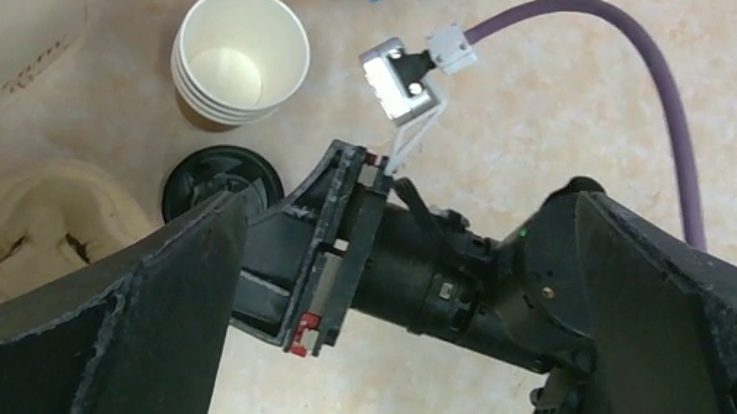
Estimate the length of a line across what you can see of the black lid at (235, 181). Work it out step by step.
Physical span ≈ 8.8 cm
Endpoints: (165, 185), (279, 179)
Apparent span = sqrt((279 - 165)^2 + (185 - 179)^2) = 114 px
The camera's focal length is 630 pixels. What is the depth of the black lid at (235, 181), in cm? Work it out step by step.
Depth = focal length * physical span / apparent span = 630 * 8.8 / 114 = 48.6 cm
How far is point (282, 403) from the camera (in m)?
0.509
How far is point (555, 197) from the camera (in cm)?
25.7
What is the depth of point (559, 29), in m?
0.737
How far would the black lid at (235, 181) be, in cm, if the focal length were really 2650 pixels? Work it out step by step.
Depth = focal length * physical span / apparent span = 2650 * 8.8 / 114 = 204.6 cm
